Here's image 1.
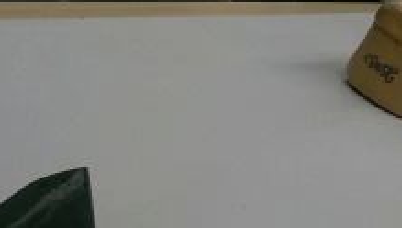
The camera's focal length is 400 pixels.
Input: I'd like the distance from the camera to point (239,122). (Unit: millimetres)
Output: The depth is 277 mm.
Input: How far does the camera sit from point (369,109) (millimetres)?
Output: Point (369,109) sits about 322 mm away.
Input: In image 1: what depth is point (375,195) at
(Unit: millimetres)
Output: Approximately 230 mm.
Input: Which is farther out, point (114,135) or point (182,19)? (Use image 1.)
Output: Point (182,19) is further away.
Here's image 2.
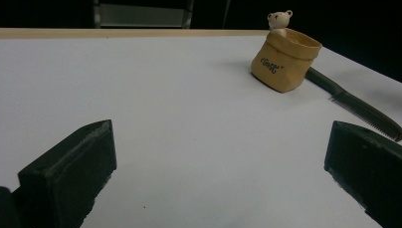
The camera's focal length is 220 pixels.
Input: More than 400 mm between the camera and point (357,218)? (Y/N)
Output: N
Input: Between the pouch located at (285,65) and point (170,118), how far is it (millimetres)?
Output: That's roughly 188 mm.
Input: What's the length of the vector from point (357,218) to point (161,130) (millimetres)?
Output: Straight line: 191 mm.
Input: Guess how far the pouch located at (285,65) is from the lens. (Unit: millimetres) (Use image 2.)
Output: It's about 310 mm away.
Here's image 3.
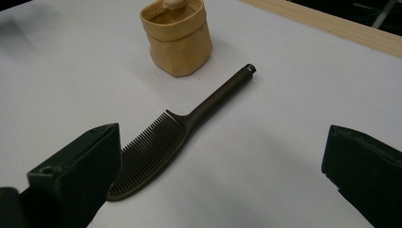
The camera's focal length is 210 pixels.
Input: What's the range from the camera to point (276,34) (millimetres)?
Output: Roughly 320 mm from the viewpoint.
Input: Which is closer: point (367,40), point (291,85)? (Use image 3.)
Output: Point (291,85) is the nearer one.
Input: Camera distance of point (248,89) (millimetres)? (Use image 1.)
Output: 318 mm.
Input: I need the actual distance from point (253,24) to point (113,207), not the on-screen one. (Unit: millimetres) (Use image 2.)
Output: roughly 1743 mm
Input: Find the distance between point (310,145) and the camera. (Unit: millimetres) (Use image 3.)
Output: Roughly 205 mm.
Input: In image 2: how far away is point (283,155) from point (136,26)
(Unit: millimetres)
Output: About 1731 mm, straight-line.
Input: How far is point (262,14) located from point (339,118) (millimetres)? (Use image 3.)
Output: Around 229 mm, point to point.
